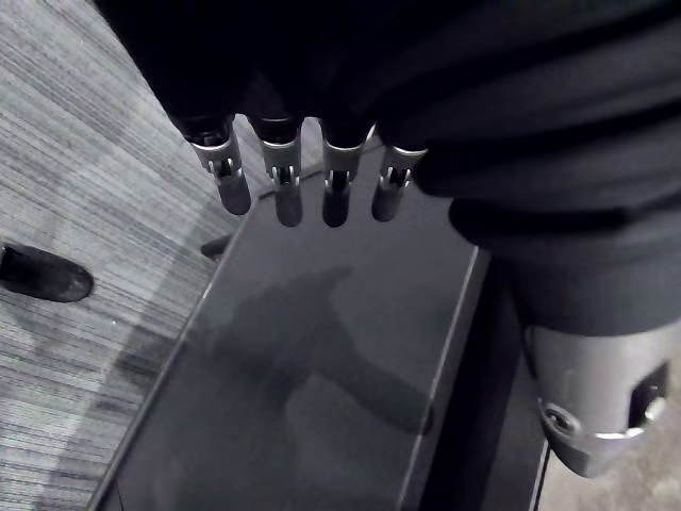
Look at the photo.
How far are the spot at [336, 493] and the spot at [15, 432] from each other in centimetres? No need to be exact.
=> 60
From where this photo was taken, how far away is the spot at [62, 296] in centimetres? No need to be exact.
=> 47
What distance is the spot at [15, 432] from the camera at in centimetres? No need to be exact.
=> 46
Calculate the distance from the spot at [434, 193] to the spot at [62, 296]. Measure in centimetres. No need to be exact.
=> 60
Which is farther out, the spot at [541, 296] or the spot at [10, 345]?
=> spot at [10, 345]
What's the depth of the spot at [336, 493] in this frame in centimetres? No need to be exact.
=> 14
how far apart the spot at [152, 335] and the spot at [10, 345]
Measure in centimetres. No need to be exact.
=> 18
